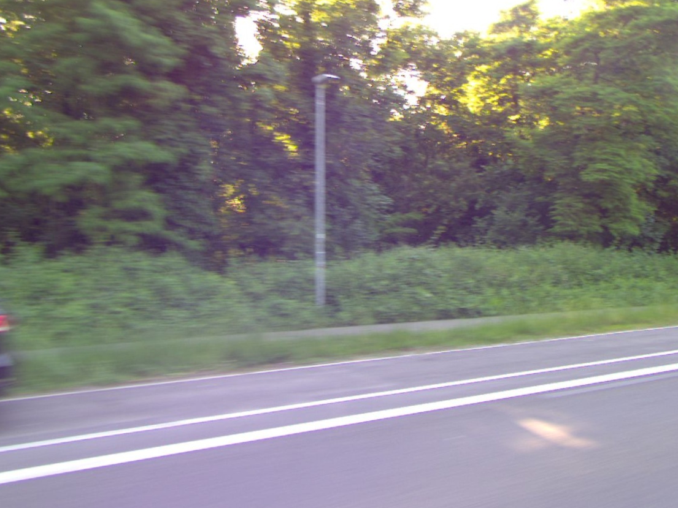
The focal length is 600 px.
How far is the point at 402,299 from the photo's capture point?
48.1 ft

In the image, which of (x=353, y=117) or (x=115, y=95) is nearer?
(x=115, y=95)

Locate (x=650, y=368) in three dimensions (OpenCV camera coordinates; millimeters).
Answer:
(3842, 1363, 7759)

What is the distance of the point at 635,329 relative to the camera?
39.0ft

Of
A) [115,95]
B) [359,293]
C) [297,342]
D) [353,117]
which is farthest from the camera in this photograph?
[353,117]

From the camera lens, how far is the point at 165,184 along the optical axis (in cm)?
1676

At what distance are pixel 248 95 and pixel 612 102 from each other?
12.4m

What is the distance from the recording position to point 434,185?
30321mm

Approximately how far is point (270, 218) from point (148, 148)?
4230 millimetres

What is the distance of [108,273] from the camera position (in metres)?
12.4

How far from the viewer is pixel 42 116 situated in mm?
13282

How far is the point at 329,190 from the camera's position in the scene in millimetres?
21025

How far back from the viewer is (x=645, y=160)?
2124cm

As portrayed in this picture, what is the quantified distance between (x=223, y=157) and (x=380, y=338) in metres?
9.55

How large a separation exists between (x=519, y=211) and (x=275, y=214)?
12682 mm

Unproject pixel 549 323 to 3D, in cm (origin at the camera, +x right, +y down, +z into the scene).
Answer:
(408, 131, 1210)

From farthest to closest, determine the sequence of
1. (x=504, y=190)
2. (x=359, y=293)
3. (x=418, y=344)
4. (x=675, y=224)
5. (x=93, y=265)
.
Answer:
(x=675, y=224)
(x=504, y=190)
(x=359, y=293)
(x=93, y=265)
(x=418, y=344)

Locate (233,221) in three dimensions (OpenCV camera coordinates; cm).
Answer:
(-312, -92, 1759)

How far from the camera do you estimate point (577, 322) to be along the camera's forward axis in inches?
495

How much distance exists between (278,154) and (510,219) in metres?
11.4

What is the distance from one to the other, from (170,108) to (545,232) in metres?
15.5

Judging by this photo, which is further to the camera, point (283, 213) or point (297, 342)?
point (283, 213)

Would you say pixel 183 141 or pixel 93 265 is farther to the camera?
pixel 183 141
